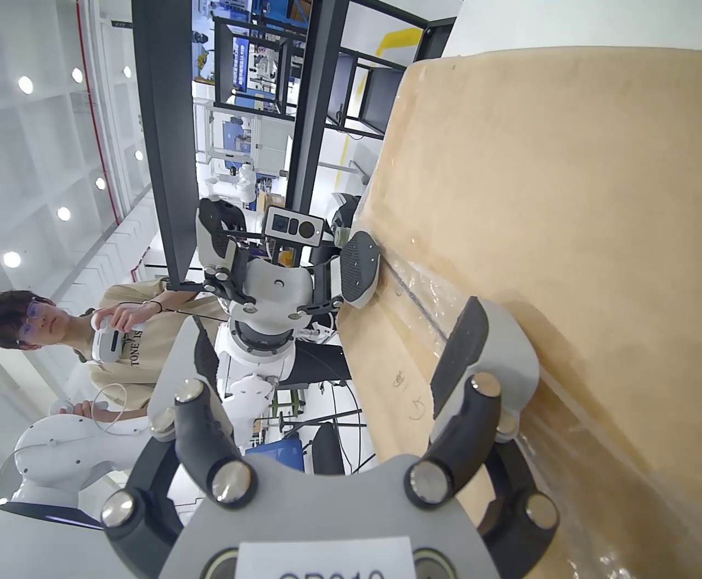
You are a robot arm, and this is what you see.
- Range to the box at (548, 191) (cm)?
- 9.3 centimetres
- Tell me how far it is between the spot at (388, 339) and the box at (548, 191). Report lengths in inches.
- 5.2 inches
